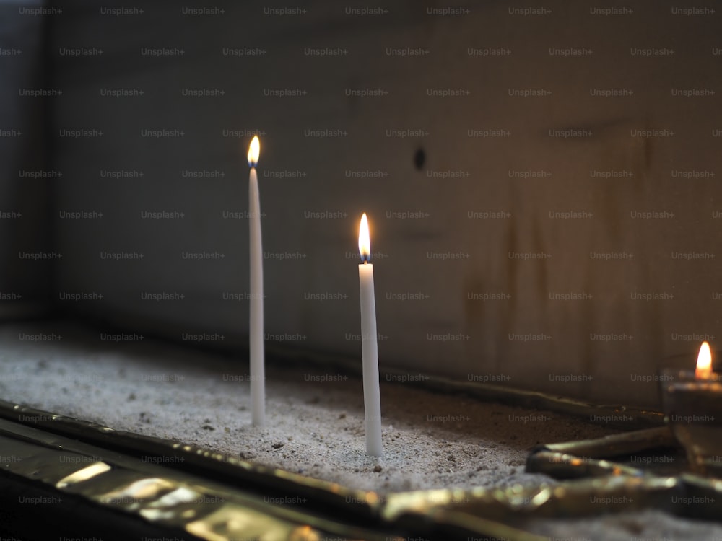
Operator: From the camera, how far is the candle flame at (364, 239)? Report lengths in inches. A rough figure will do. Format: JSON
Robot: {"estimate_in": 19}
